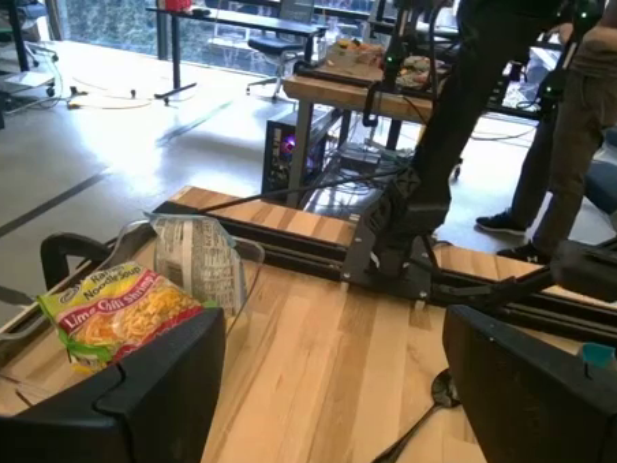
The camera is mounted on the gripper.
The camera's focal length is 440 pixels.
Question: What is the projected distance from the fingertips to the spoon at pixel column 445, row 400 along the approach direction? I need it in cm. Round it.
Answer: ~30 cm

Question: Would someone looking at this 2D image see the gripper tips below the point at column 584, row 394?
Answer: no

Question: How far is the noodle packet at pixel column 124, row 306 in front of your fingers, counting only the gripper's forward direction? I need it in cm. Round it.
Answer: ~28 cm

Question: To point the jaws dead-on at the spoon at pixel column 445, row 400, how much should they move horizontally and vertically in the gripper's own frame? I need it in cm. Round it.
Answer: 14 cm right, then 26 cm down

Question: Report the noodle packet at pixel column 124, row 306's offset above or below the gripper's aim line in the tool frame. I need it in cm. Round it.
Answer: 14 cm down

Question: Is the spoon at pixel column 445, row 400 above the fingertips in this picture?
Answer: no

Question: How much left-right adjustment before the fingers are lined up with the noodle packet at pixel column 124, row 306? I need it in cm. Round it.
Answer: 18 cm left

